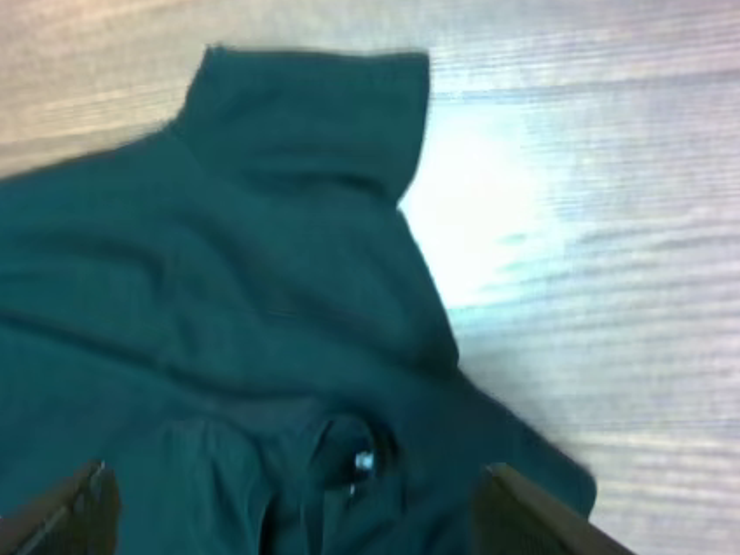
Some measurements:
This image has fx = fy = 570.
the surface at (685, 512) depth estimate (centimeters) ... 33
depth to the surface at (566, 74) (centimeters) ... 36
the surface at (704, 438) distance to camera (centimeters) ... 34
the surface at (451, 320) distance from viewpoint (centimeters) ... 35
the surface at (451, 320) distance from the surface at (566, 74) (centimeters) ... 16
